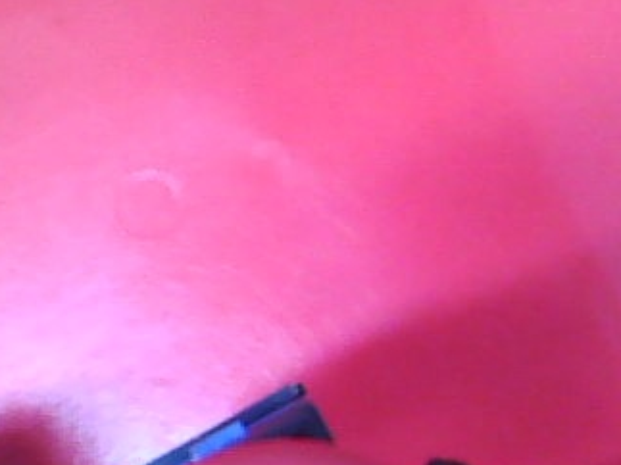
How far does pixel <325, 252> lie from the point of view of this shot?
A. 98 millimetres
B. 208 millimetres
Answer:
B
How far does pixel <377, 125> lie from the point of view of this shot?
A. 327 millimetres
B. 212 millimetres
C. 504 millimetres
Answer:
B
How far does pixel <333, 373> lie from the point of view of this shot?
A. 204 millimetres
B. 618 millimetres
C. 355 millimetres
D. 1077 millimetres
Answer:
A
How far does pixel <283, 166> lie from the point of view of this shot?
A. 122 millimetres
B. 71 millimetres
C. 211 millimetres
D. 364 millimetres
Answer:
C
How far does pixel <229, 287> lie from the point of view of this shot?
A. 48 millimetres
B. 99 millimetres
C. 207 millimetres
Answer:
C
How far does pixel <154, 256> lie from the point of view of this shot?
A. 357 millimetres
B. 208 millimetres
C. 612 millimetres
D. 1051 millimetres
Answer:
B
